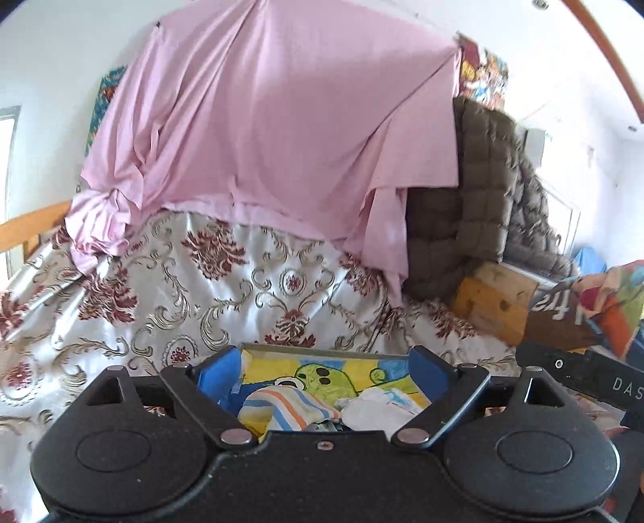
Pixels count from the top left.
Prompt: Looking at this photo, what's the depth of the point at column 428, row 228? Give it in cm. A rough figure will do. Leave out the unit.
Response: 84

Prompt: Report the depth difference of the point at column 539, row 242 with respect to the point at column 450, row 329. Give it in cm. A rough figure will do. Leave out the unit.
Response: 14

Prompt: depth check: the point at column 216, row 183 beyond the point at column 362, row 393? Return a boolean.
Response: True

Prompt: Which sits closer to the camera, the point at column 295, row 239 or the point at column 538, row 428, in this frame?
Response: point at column 538, row 428

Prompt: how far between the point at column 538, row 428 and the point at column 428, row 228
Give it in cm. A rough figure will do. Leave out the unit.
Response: 84

